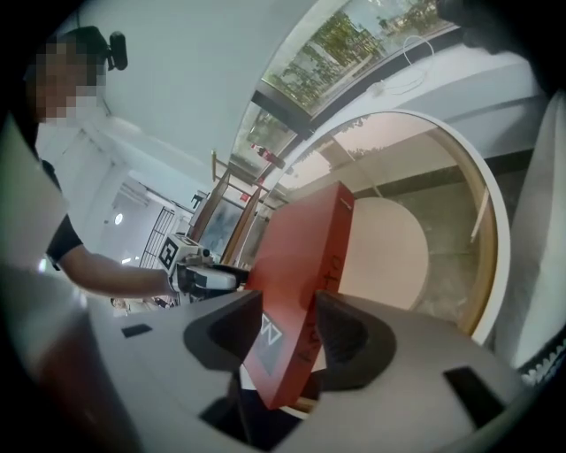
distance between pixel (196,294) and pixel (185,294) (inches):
1.1
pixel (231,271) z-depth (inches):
10.1
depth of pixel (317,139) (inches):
14.3
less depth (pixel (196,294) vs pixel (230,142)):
pixel (196,294)
